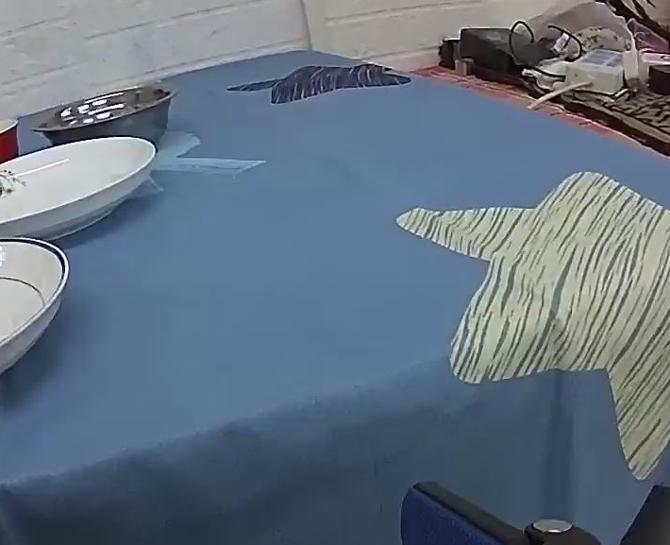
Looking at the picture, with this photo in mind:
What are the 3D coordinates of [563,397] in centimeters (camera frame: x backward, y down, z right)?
(-30.1, 5.3, 10.4)

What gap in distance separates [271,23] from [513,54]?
388 mm

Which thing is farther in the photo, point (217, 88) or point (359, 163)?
point (217, 88)

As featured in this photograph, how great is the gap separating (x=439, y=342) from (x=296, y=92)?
547mm

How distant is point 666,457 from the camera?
0.34 m

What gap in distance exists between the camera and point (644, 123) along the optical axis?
0.81m

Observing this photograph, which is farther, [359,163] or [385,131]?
[385,131]

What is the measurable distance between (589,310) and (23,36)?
3.049ft

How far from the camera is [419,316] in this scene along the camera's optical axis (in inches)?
12.25

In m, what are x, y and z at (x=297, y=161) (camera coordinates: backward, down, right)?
(-0.538, -0.085, -0.027)

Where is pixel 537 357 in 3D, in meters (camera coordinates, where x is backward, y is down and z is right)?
(-0.293, 0.035, 0.088)

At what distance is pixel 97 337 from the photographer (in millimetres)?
325

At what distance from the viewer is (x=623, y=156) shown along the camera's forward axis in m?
0.47

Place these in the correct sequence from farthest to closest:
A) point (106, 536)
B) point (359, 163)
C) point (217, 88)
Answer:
point (217, 88) → point (359, 163) → point (106, 536)

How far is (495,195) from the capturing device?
1.414ft

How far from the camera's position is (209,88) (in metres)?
0.88

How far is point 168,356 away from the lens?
0.30 meters

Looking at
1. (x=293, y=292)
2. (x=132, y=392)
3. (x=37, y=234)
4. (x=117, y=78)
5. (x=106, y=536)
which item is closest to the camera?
(x=106, y=536)

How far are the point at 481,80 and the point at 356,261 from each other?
795 mm

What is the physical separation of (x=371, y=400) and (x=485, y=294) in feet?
0.28

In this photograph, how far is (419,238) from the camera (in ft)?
1.26

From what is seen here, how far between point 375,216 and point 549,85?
2.319 ft

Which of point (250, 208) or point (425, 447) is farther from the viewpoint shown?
point (250, 208)
